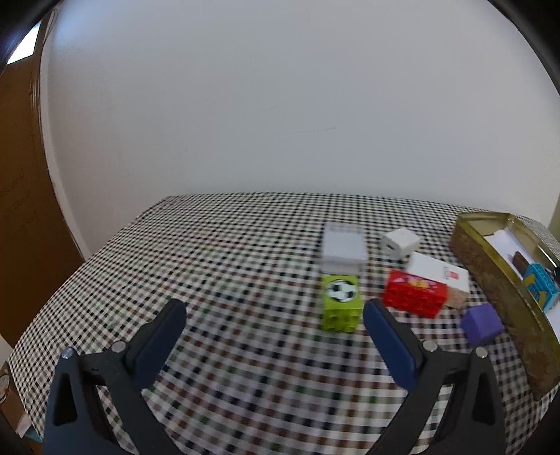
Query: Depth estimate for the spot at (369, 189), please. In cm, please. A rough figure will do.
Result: 44
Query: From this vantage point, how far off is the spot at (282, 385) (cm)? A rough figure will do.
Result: 15
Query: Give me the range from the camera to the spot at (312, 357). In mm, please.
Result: 166
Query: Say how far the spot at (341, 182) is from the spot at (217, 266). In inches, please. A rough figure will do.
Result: 13
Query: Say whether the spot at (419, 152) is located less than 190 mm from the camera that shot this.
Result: no
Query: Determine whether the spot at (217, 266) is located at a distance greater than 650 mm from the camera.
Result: no
